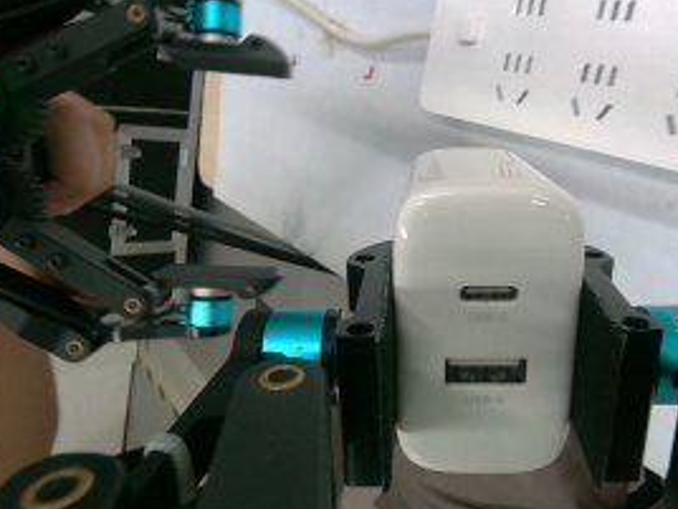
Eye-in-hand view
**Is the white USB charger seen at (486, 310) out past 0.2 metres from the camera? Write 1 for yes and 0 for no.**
0

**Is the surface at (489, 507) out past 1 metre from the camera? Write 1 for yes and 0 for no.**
0

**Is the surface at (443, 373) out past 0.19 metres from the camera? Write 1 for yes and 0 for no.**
0

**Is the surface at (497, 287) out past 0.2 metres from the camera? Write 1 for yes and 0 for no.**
0

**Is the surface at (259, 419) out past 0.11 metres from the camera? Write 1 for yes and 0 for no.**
0

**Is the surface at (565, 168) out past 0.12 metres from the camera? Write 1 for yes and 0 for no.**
1

